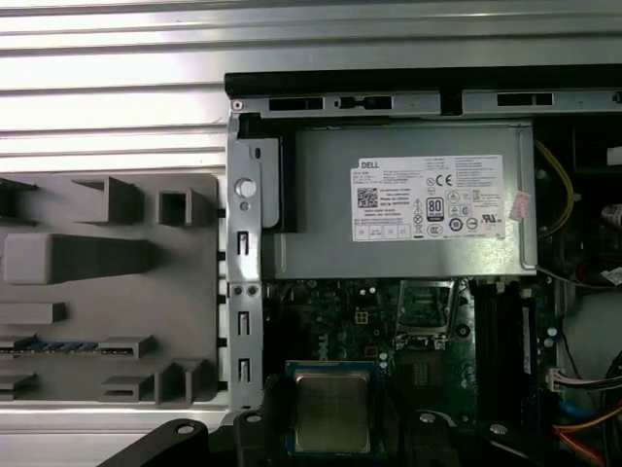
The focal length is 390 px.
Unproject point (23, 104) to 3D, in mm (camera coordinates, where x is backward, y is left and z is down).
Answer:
(-368, 278, -129)

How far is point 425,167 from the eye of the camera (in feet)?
0.643

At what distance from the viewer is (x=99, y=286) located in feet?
1.153

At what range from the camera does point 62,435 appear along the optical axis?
351 millimetres

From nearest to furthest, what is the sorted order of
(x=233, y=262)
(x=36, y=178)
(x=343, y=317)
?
(x=233, y=262) → (x=343, y=317) → (x=36, y=178)

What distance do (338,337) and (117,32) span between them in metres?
0.355

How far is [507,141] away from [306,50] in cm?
23.4

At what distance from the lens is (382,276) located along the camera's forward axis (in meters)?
0.196

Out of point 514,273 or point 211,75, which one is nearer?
point 514,273

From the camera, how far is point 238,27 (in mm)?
363

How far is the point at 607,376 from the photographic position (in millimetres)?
286

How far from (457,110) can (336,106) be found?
60 millimetres

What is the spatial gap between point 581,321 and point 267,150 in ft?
1.079

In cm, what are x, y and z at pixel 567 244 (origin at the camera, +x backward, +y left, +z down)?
(-33.8, -22.7, 0.6)

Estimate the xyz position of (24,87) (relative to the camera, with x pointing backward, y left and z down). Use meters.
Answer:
(-0.368, 0.278, -0.146)

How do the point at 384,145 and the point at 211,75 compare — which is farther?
the point at 211,75

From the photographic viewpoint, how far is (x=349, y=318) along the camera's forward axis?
13.18 inches

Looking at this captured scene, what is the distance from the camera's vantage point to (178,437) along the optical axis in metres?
0.097

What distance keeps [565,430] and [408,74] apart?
29.5 cm

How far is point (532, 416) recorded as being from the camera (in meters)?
0.305

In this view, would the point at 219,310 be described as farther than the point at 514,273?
Yes

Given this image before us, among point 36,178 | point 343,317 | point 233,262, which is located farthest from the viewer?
point 36,178

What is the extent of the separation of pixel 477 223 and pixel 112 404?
349 mm
